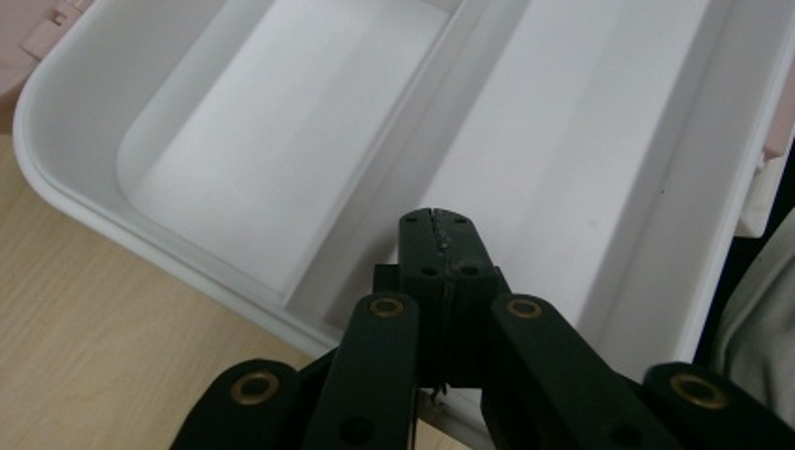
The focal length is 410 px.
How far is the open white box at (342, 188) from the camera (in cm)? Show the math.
Physical size ≈ 15.8 cm
Endpoints: (36, 188), (747, 188)
Size in pixels = 747 − 36 = 711 px
Depth = focal length × physical size / size in pixels = 410 × 15.8 / 711 = 9.1 cm
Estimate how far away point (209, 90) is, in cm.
12.4
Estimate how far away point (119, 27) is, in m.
0.104
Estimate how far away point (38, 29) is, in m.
0.098
